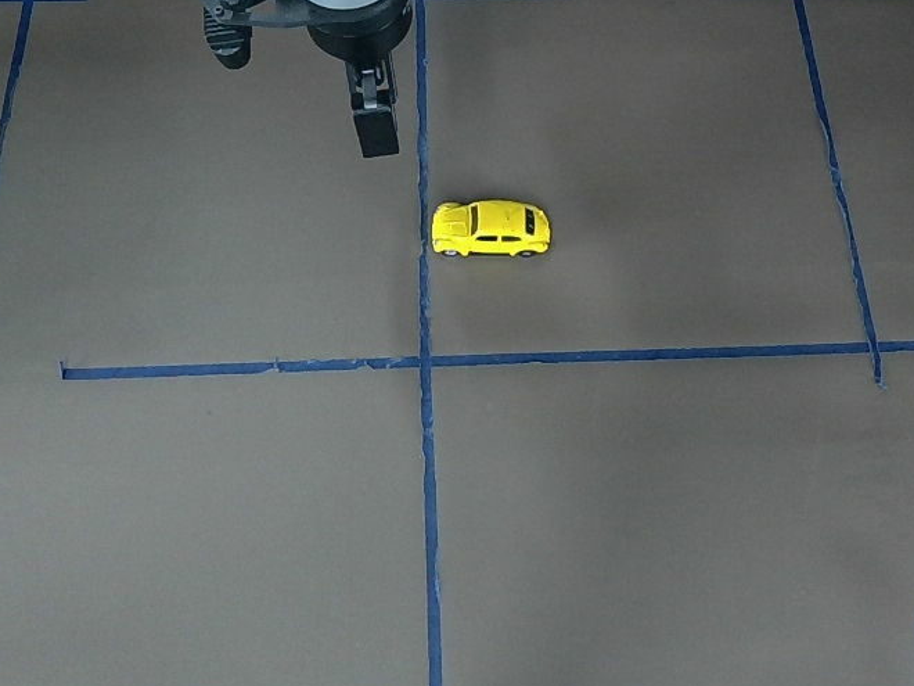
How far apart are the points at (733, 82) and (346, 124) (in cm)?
39.0
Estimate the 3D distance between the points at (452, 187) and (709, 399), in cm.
30.4
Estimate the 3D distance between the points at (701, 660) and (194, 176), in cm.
60.8
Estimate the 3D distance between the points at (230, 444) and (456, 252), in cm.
25.7
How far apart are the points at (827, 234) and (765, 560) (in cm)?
30.9
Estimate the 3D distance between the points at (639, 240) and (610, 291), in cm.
5.8
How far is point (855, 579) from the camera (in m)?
0.772
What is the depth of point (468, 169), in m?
0.913
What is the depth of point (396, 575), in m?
0.760
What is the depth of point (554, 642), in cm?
74.6
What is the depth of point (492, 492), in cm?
78.8
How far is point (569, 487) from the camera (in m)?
0.796
